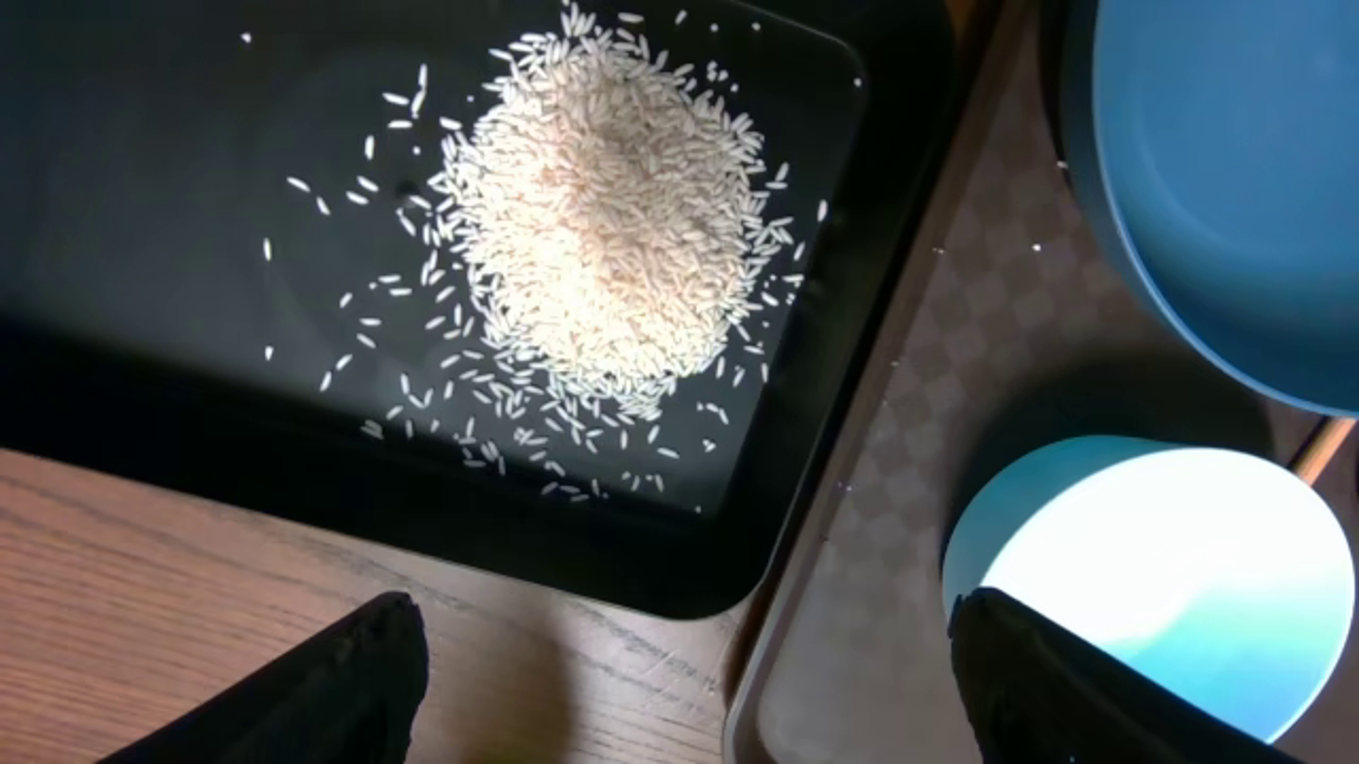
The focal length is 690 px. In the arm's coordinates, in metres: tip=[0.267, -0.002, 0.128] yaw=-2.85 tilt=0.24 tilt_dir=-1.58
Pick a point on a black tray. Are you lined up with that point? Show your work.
Black tray: at (149, 395)
Where the gripper would land: (653, 392)
Offset right in the picture: about -0.160 m
Offset up in the picture: about 0.000 m
Picture right, in the arm's axes = (cos(yaw), sin(yaw)) = (cos(-2.85), sin(-2.85)) = (-0.958, -0.287)
Picture up, in the arm's axes = (-sin(yaw), cos(yaw)) = (0.287, -0.958)
Move = offset right * picture right + offset up * picture up = -0.160 * (-0.958, -0.287) + 0.000 * (0.287, -0.958) = (0.153, 0.046) m
New position = tip + move = (0.267, -0.002) + (0.153, 0.046) = (0.420, 0.044) m
Distance to move = sqrt(0.153^2 + 0.046^2) = 0.160 m
Lined up (within 0.02 m)? 0.160 >= 0.02, so no
